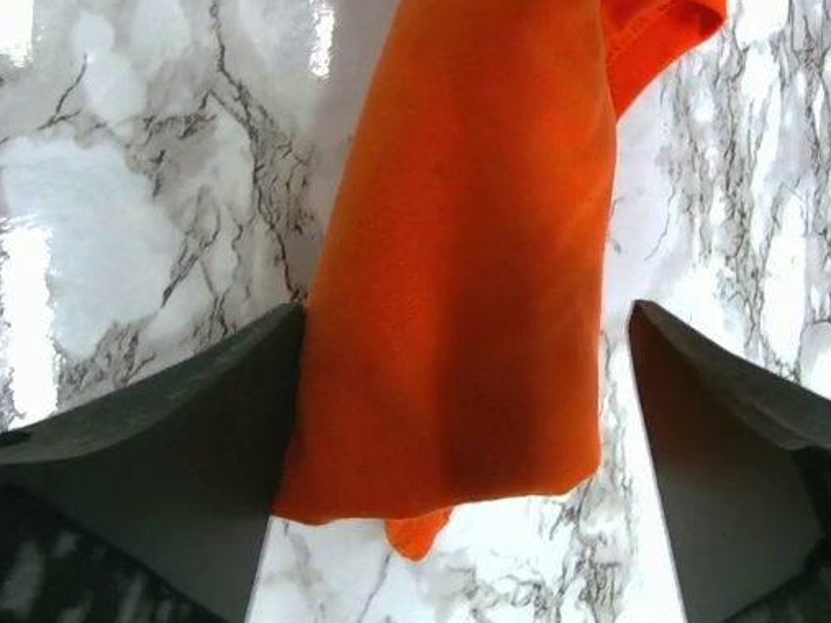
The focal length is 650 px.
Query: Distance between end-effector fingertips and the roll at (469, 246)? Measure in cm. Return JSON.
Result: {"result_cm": 2.1}
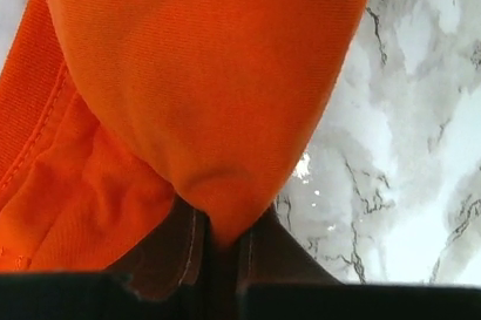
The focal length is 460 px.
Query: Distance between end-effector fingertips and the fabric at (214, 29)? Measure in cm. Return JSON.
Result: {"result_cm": 6.9}
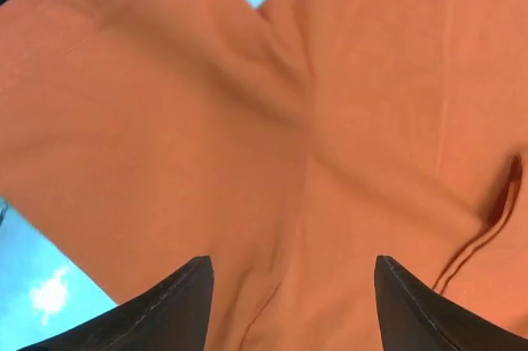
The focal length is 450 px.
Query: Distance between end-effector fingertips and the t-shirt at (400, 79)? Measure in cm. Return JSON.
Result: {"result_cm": 12.3}
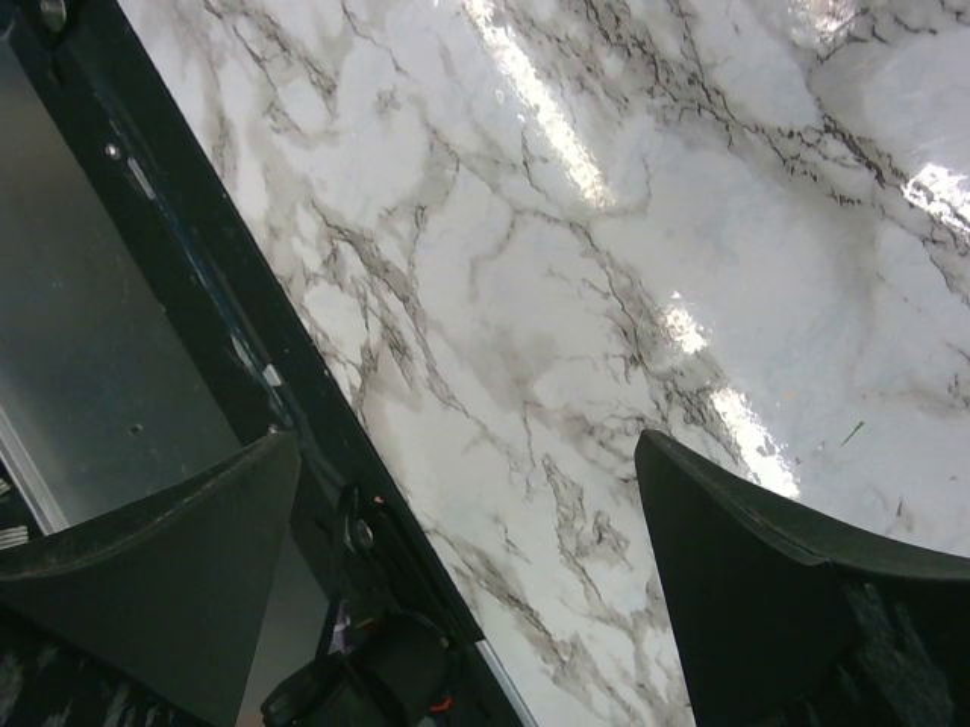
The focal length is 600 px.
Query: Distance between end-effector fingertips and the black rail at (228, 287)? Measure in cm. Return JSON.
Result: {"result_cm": 33.6}
